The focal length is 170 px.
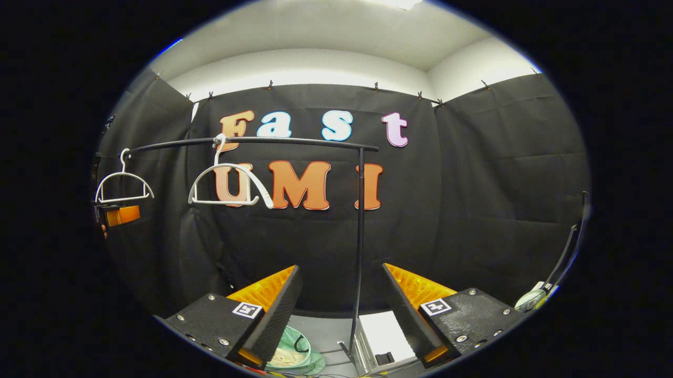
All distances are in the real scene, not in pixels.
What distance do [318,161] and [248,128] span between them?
21.96 inches

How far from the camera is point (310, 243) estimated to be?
951 millimetres

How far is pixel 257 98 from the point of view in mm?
926

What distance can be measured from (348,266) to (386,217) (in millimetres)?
426

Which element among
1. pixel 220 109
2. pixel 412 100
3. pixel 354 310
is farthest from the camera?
pixel 412 100

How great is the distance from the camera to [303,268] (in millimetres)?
946

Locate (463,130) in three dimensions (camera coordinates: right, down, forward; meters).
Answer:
(0.880, -0.495, 0.856)

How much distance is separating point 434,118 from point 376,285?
1.492 metres

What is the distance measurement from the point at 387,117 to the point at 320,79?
0.673 metres

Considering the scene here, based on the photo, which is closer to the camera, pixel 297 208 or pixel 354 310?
pixel 354 310

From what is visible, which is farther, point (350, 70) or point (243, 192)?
point (350, 70)

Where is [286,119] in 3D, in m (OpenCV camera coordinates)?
(-0.342, -0.549, 0.979)

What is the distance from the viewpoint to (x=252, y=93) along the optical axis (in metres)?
0.907

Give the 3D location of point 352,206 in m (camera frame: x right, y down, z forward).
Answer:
(0.081, 0.086, 0.973)

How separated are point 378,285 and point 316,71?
1.952 meters

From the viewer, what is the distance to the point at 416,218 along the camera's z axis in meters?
1.009

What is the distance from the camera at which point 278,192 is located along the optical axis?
94.1cm

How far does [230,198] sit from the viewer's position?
0.926 metres

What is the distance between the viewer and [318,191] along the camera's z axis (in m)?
0.961

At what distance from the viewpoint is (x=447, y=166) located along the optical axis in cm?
98.9

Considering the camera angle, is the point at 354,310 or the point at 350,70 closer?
the point at 354,310

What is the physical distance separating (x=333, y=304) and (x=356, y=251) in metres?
0.523

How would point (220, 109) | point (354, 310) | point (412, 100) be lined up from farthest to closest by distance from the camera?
point (412, 100), point (220, 109), point (354, 310)
